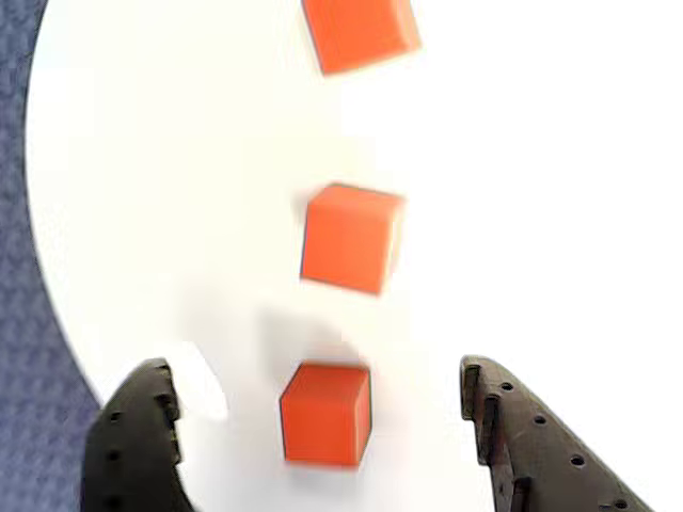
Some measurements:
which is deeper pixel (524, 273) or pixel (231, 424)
pixel (231, 424)
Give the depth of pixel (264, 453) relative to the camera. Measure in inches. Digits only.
7.5
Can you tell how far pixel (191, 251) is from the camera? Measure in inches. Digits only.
7.0
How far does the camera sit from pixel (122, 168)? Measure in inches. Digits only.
6.9
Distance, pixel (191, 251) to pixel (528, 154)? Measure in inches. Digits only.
4.2
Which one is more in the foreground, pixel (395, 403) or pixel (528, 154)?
pixel (528, 154)
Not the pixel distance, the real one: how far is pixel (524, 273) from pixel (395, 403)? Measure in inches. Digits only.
2.2
